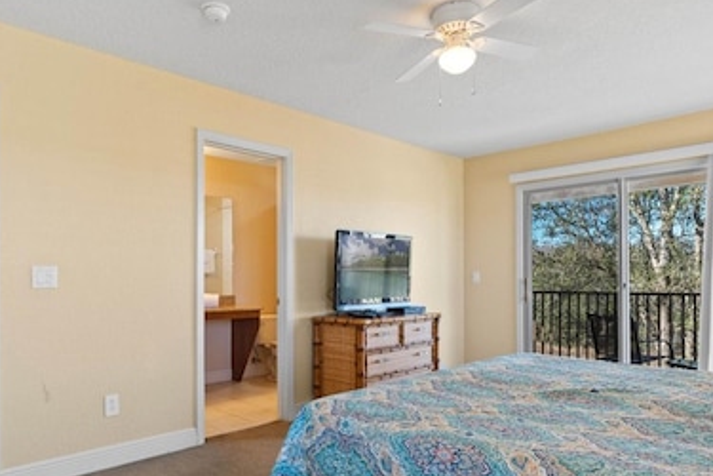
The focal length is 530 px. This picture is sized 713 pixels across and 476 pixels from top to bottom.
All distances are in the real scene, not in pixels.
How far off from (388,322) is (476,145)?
85.2 inches

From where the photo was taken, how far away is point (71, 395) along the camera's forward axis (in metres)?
2.86

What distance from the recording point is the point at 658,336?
192 inches

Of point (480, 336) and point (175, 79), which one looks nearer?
point (175, 79)

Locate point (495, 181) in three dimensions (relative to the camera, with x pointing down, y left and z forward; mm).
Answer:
(-562, -1429, 5747)

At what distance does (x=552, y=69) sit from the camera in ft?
11.6

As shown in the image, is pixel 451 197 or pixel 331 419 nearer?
pixel 331 419

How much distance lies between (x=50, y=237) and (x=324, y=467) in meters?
2.06

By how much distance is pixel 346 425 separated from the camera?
1.89 meters

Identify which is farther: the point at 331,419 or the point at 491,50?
the point at 491,50

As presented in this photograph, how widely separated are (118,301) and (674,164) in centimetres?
442

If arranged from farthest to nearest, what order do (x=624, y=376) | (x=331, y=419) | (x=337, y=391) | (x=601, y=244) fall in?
(x=601, y=244) > (x=337, y=391) > (x=624, y=376) > (x=331, y=419)

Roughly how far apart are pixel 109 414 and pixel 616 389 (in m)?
2.73

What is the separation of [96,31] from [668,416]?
3.21 meters

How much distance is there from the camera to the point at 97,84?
3129 millimetres

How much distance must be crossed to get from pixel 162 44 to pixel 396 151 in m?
2.66

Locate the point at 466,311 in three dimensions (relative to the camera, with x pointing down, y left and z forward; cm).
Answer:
(82, -118, 583)

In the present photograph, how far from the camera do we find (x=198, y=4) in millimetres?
2614

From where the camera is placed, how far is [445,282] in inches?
223

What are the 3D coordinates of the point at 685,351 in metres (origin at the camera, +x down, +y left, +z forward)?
(1.02, -2.89, 4.82)

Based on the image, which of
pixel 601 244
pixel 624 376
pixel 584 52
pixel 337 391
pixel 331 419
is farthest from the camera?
pixel 601 244

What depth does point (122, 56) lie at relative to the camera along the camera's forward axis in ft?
10.5

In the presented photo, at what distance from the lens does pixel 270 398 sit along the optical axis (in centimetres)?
481
